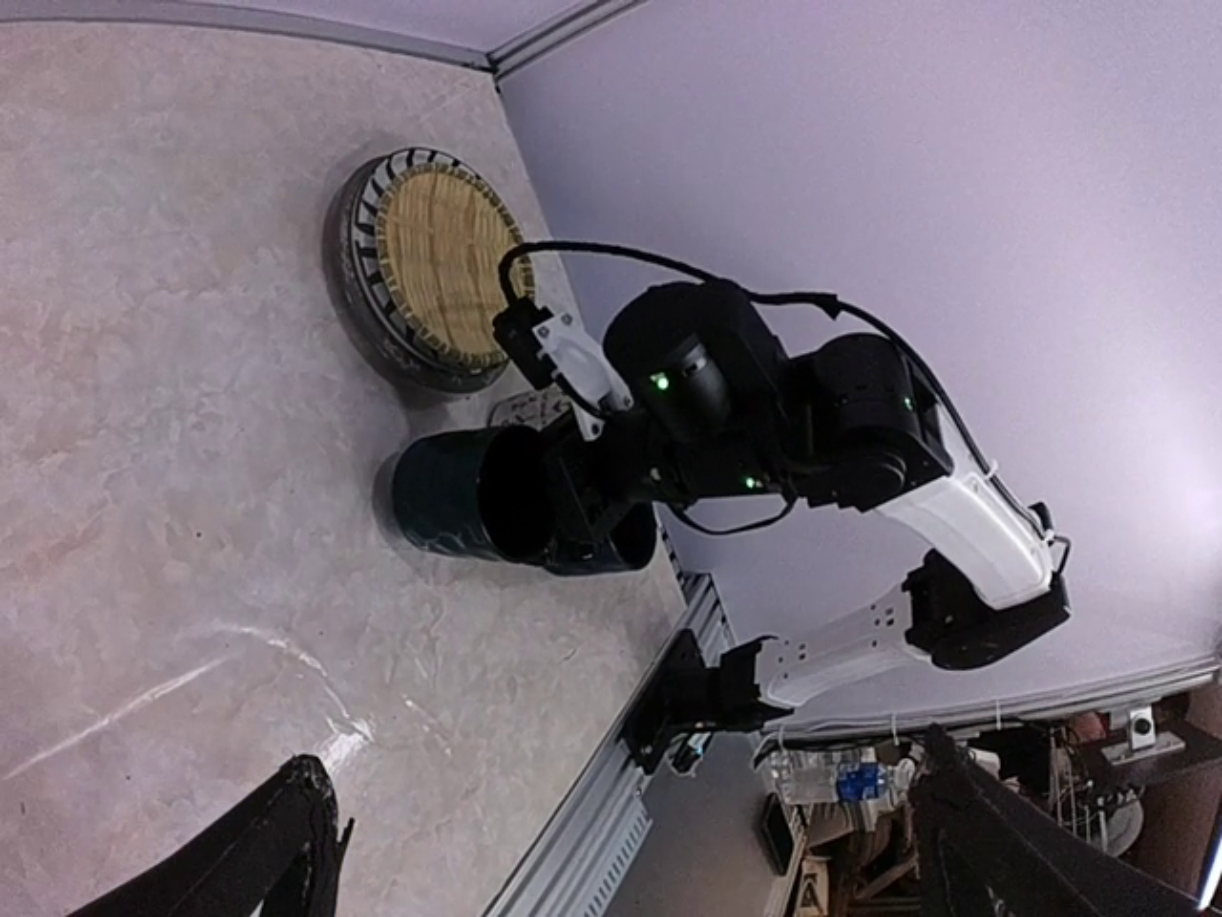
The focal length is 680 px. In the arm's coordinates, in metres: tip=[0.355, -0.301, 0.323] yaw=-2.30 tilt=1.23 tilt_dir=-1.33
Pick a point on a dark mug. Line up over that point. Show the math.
Dark mug: at (459, 501)
Going straight down, the gripper lands at: (84, 717)
Error right in the picture ≈ 0.172 m
Error up in the picture ≈ 0.154 m
Picture right, in the arm's axes = (cos(yaw), sin(yaw)) = (cos(-2.30), sin(-2.30)) = (-0.666, -0.746)
Picture up, in the arm's axes = (-sin(yaw), cos(yaw)) = (0.746, -0.666)
Move = error right * picture right + error up * picture up = 0.172 * (-0.666, -0.746) + 0.154 * (0.746, -0.666) = (0.000, -0.231) m
Target = tip + move = (0.355, -0.301) + (0.000, -0.231) = (0.355, -0.532) m
Distance to move = sqrt(0.000^2 + (-0.231)^2) = 0.231 m
Lined up to begin with (within 0.02 m)? 0.231 >= 0.02, so no
